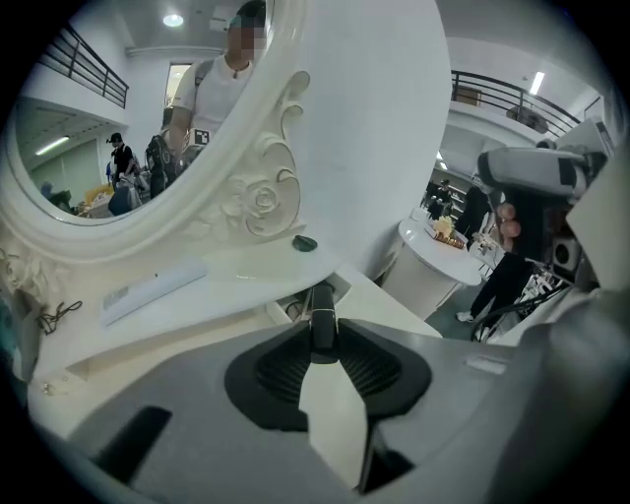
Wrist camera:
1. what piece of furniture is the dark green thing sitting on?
the white vanity table
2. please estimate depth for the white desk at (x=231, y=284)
Maybe 0.199 meters.
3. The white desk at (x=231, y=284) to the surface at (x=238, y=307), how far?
Estimated: 0.041 meters.
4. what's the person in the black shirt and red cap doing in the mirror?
the cap is black, not red
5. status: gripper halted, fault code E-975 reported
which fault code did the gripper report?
the gripper reported fault code E-975.
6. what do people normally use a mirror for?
looking at their reflection
